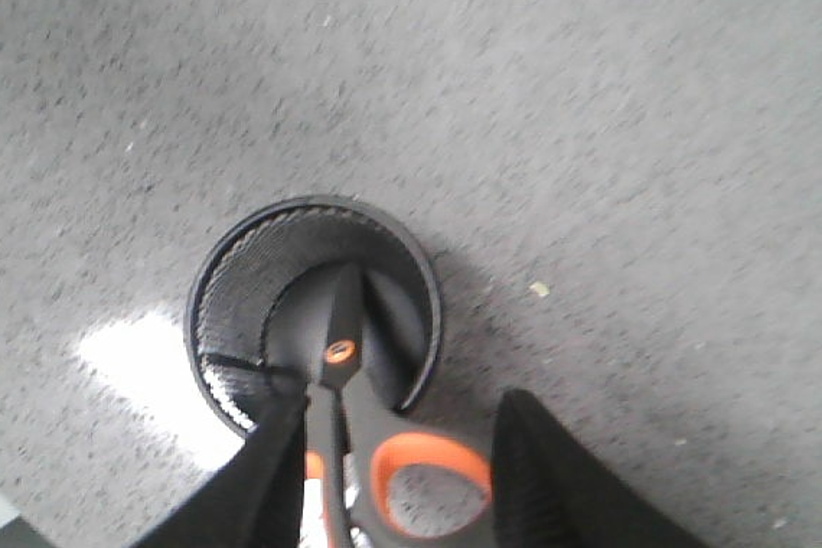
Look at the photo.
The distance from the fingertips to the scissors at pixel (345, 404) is 9.6 centimetres.
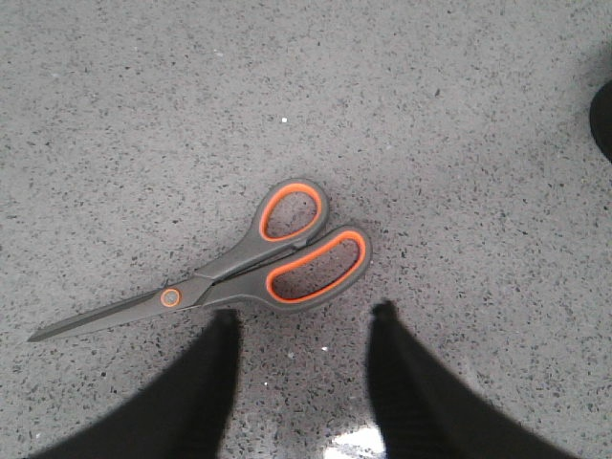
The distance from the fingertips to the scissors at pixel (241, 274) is 16.5 centimetres.
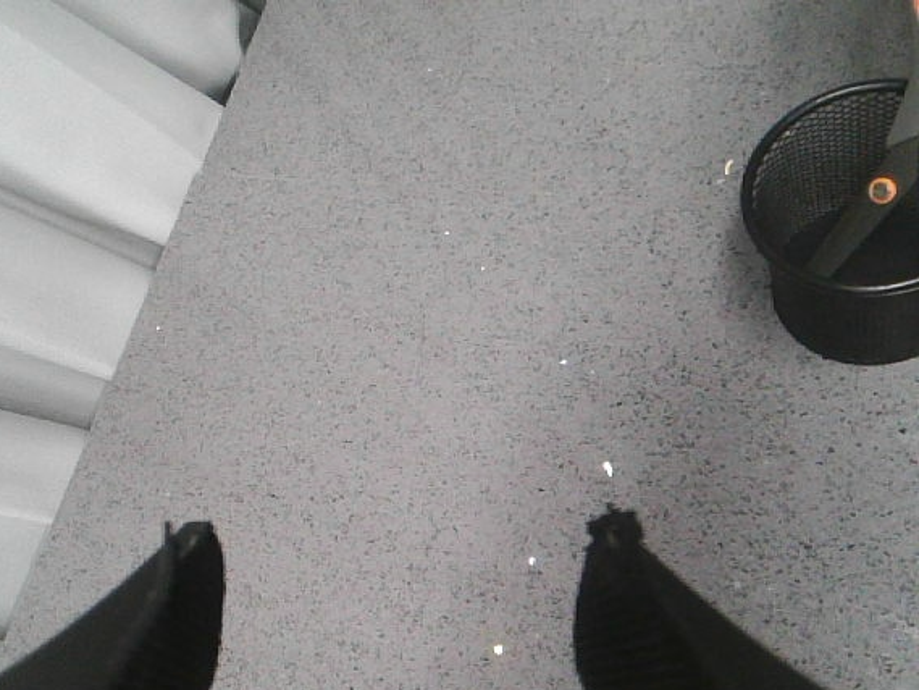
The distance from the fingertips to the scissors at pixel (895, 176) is 29.9 centimetres.
